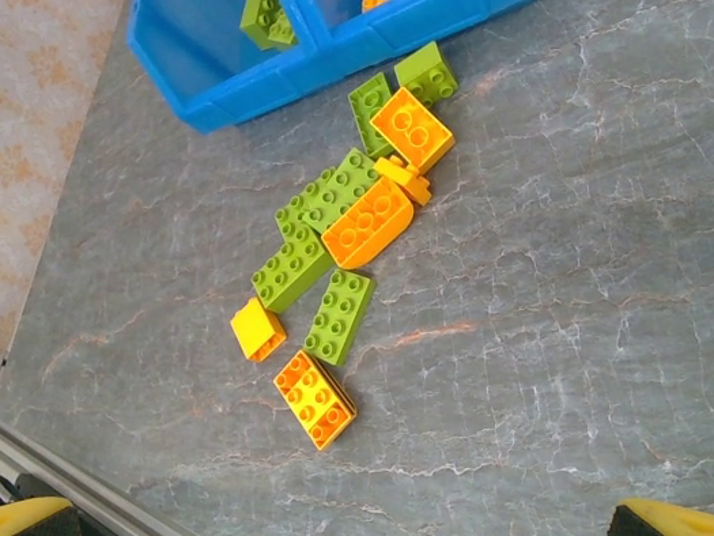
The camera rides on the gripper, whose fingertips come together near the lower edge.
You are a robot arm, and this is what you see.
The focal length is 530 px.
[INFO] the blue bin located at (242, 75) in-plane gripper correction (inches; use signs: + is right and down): [-3.0, -2.6]
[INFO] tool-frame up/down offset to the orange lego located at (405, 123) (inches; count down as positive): -1.5
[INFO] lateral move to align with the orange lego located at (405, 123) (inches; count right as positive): +1.7
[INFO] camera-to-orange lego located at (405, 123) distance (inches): 13.9
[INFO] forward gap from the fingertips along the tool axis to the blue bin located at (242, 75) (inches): 15.4
